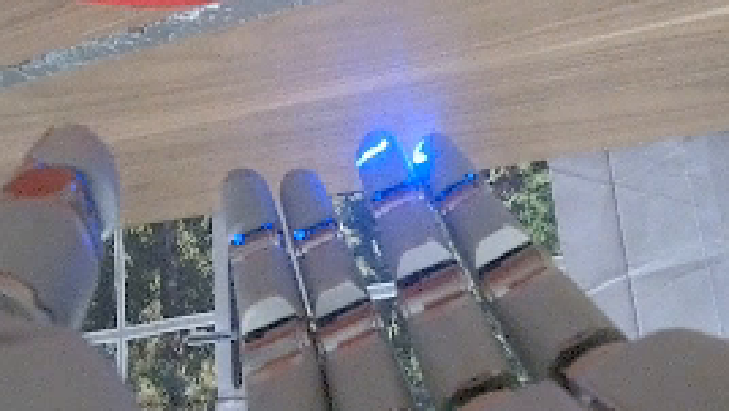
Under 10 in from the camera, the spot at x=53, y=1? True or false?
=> False.
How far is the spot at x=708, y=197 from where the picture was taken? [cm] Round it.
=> ~48 cm.
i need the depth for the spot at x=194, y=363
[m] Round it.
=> ~0.59 m.
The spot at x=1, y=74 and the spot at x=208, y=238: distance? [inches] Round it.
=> ~10 in.
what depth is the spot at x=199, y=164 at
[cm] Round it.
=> ~51 cm.
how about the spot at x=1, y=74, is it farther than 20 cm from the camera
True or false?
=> True.
